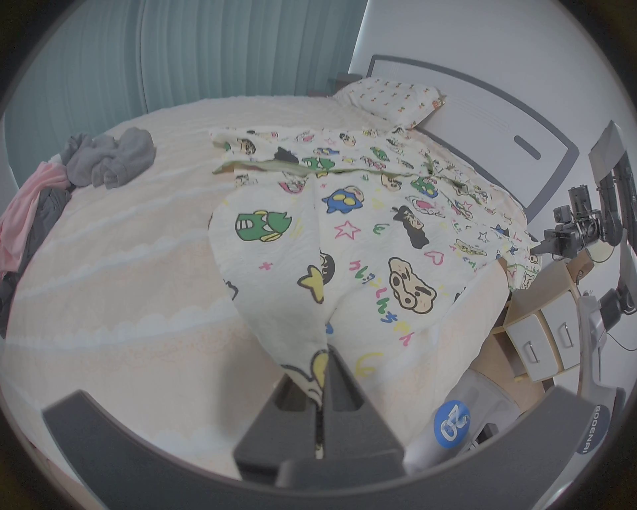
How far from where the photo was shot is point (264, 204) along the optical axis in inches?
5.78

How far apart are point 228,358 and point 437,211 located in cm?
28.9

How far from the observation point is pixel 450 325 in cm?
12.3

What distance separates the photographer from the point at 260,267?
0.339 feet

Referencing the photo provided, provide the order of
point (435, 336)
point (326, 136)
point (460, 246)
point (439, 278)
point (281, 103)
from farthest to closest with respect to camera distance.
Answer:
point (281, 103) > point (326, 136) > point (460, 246) > point (439, 278) > point (435, 336)

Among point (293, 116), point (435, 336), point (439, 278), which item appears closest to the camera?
point (435, 336)

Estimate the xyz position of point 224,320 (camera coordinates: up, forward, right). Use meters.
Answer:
(-0.043, 0.100, -0.060)

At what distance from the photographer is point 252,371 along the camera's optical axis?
0.277 feet

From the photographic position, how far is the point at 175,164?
21.0 cm

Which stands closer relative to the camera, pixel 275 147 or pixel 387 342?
pixel 387 342

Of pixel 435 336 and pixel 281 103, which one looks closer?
pixel 435 336

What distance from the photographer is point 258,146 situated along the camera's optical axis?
0.215 meters

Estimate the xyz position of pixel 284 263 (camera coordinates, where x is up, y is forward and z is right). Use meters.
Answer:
(-0.005, 0.104, -0.020)

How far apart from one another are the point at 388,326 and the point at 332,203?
0.132 m

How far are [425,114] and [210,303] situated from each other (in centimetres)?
117.1

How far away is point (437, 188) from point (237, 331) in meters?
0.373

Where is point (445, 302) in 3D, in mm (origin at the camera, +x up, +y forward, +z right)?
(-40, 122, 108)

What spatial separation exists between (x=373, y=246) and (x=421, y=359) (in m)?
0.102

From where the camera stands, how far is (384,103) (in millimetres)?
731

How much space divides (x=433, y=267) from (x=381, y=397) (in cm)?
12.1

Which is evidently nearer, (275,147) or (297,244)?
(297,244)

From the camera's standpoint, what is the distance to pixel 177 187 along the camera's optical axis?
175mm

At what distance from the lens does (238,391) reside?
0.077m
